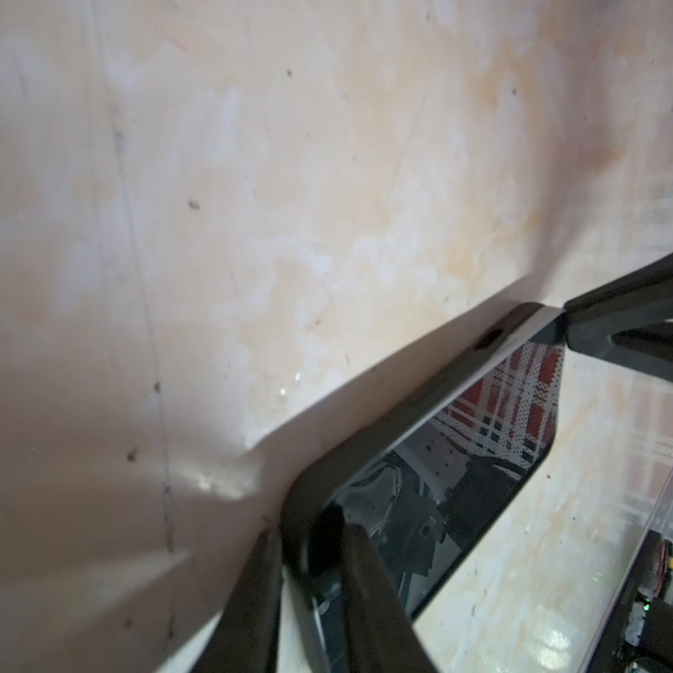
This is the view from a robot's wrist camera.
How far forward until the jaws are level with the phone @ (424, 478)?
25 mm or so.
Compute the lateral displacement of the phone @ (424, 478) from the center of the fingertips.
For the phone @ (424, 478): 36 mm to the right.
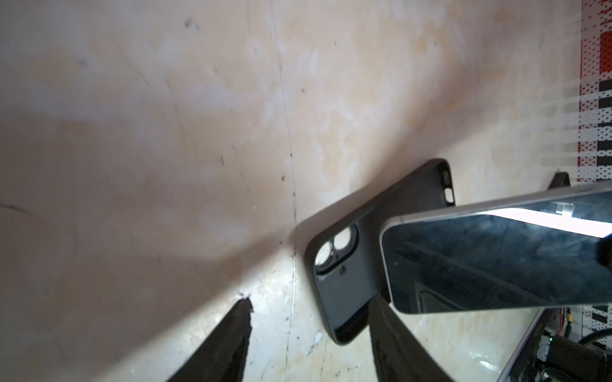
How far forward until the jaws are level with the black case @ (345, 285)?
39 mm or so.
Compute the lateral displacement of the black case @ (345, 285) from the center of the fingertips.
For the black case @ (345, 285): 24 mm to the right.
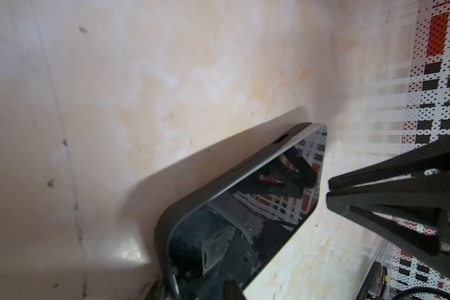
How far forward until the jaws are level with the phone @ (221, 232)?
16 mm or so.
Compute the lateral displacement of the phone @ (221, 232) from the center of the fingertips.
For the phone @ (221, 232): 14 mm to the right.
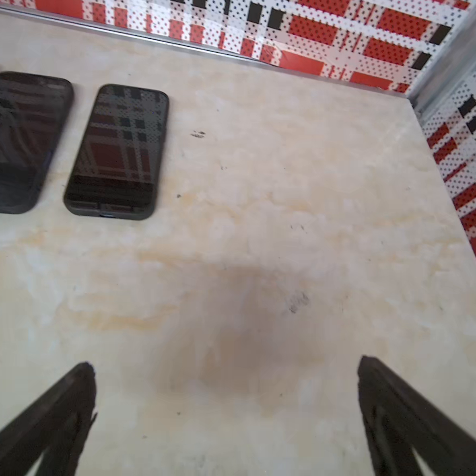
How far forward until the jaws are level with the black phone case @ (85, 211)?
145 mm or so.
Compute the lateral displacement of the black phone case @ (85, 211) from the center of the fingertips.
For the black phone case @ (85, 211): 114 mm to the left.
